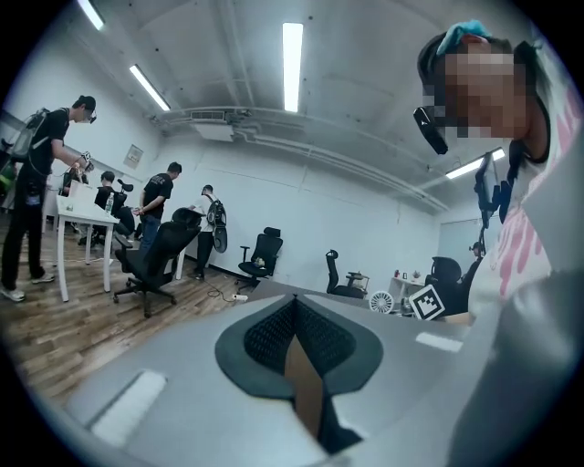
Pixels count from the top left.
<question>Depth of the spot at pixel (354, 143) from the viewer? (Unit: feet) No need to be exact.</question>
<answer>Roughly 9 feet.</answer>
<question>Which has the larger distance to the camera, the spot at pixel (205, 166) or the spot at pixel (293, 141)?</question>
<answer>The spot at pixel (205, 166).</answer>
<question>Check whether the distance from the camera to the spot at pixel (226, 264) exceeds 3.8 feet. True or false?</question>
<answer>True.</answer>
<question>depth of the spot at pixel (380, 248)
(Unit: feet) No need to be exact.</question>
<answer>Roughly 9 feet.</answer>
